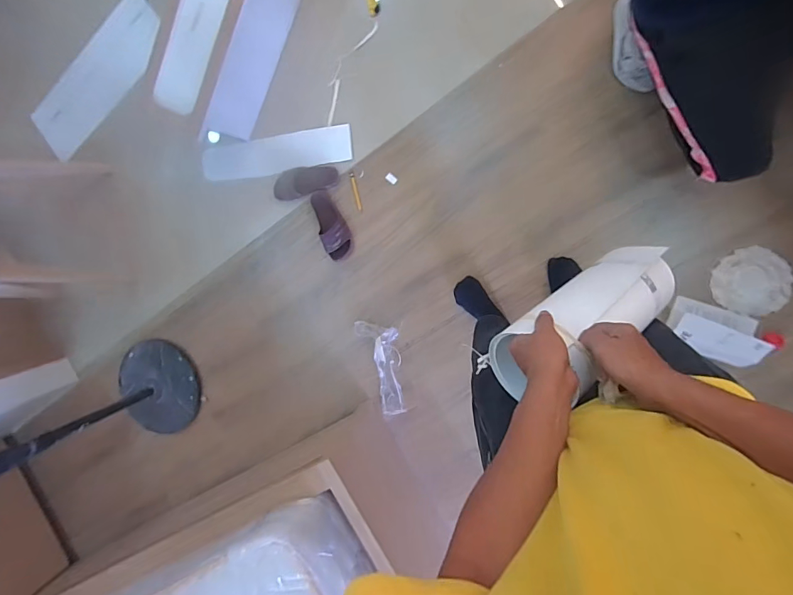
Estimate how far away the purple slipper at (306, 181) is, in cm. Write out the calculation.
Opposite edges: (273, 190), (339, 172)
Actual size parallel to the image plane: about 23.1 cm
Size in the image = sqrt((339 - 273)^2 + (190 - 172)^2) = 68 px
Focal length: about 400 px
Distance from the camera = focal length * actual size / size in the image = 400 * 23.1 / 68 = 135.9 cm
